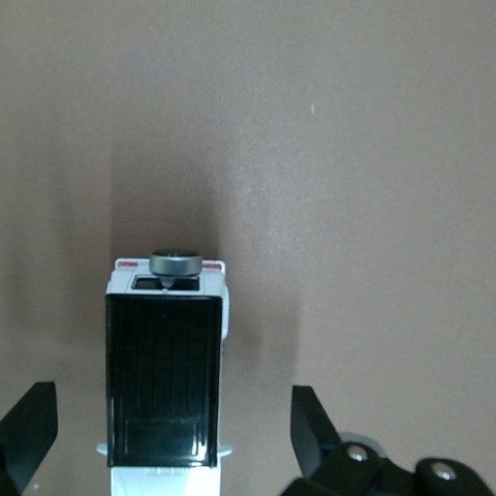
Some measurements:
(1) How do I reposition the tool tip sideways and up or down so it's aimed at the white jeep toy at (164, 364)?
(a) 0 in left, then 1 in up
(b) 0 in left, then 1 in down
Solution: a
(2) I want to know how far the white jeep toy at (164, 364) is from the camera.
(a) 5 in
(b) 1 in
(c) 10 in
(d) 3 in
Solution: a
